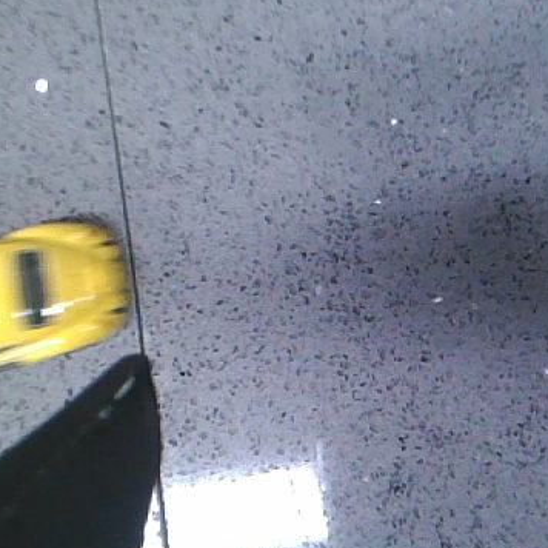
**Should the TCP slide left or right to align with the yellow beetle?**
Left

**How much further along its pointing direction must the tool tip go to reach the level of the yellow beetle? No need to be exact.**
129 mm

